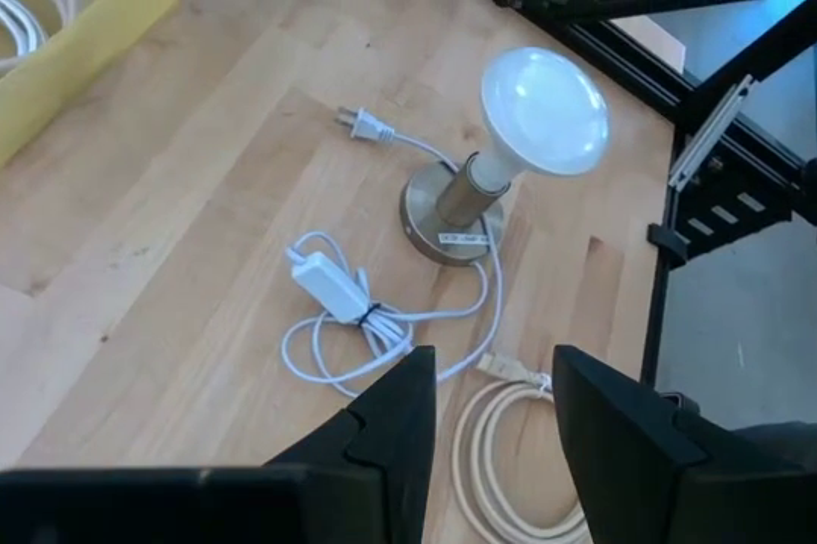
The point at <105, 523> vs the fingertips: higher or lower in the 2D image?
lower
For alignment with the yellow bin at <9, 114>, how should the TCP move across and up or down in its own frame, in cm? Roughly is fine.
left: 28cm and up: 5cm
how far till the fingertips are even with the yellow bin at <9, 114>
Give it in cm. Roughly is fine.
22cm
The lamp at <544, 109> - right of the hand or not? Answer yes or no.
yes
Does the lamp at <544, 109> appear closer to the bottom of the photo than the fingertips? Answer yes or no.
no
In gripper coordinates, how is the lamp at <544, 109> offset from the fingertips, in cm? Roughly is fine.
right: 5cm, up: 5cm and forward: 23cm
